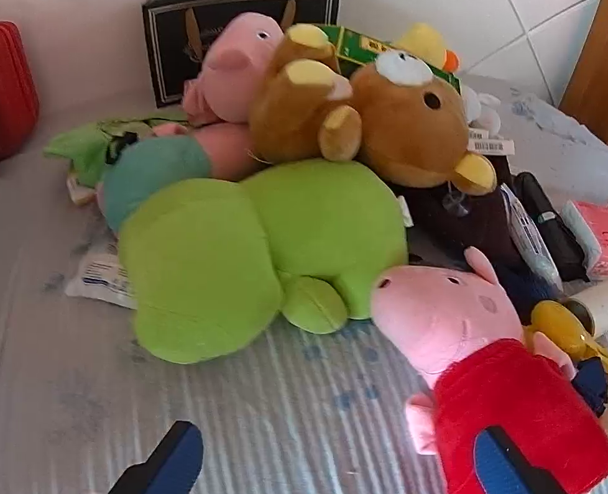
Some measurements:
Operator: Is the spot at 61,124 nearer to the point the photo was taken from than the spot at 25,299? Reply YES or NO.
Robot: NO
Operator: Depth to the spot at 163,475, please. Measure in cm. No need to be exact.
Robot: The spot at 163,475 is at a depth of 8 cm.
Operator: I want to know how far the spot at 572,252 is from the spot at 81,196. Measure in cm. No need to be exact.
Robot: The distance of the spot at 572,252 from the spot at 81,196 is about 53 cm.
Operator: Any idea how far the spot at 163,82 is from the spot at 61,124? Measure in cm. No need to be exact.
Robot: The real-world distance between the spot at 163,82 and the spot at 61,124 is approximately 21 cm.
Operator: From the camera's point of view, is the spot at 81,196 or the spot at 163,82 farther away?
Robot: Comparing the spot at 163,82 with the spot at 81,196, the object at greater depth is the spot at 163,82.
